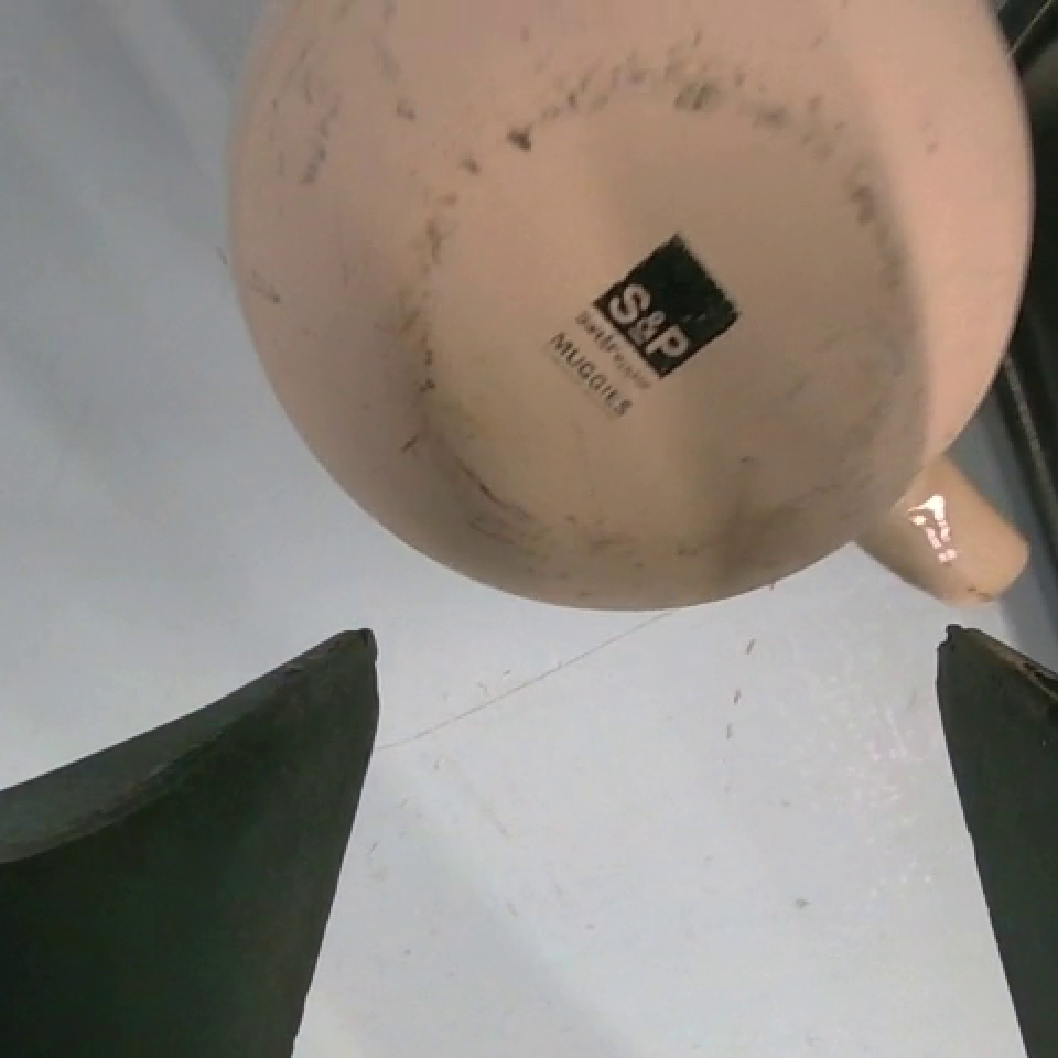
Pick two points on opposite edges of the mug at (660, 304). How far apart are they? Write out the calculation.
True span ~ 8.4 cm
Endpoints: (243, 304), (1017, 304)
Apparent span = 1017 - 243 = 774 px
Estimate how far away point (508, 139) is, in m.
0.083
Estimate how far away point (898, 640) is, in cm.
23.1
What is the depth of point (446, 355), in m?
0.092
